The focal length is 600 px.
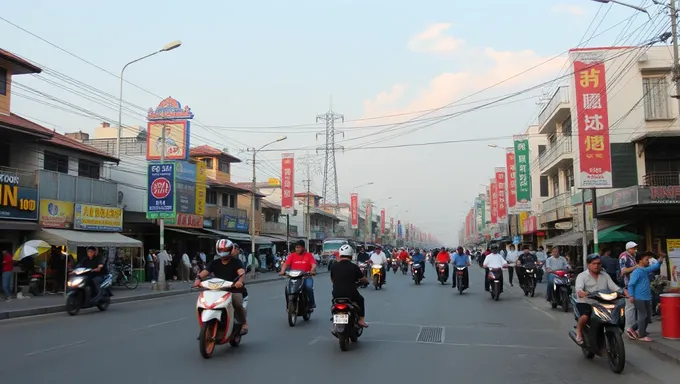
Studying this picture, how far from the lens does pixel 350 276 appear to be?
10.0 m

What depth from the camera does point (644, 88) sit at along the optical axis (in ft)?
100

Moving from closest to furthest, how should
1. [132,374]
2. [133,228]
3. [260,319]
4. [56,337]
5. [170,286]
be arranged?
[132,374] → [56,337] → [260,319] → [170,286] → [133,228]

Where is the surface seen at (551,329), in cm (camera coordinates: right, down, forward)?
(455, 296, 1290)

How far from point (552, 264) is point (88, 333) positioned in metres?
12.4

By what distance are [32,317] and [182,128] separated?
16.2 meters

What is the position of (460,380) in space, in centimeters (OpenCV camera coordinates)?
(153, 239, 759)

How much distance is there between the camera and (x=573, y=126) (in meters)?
33.4

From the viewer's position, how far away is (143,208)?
33.7 m

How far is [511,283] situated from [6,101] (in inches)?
910

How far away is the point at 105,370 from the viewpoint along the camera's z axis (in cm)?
797

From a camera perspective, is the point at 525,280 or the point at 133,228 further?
the point at 133,228

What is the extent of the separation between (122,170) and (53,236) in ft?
39.7

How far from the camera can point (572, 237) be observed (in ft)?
102

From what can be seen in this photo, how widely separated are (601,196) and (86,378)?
26.5 m

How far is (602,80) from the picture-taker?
71.5 ft

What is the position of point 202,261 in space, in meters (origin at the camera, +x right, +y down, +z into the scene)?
(-7.81, 3.95, 34.03)

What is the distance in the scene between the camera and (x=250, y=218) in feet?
168

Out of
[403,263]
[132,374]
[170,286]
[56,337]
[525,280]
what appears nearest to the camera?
[132,374]

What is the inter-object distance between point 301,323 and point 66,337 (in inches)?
185

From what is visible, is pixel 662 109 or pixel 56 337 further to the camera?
pixel 662 109

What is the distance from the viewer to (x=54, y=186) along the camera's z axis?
80.1 ft
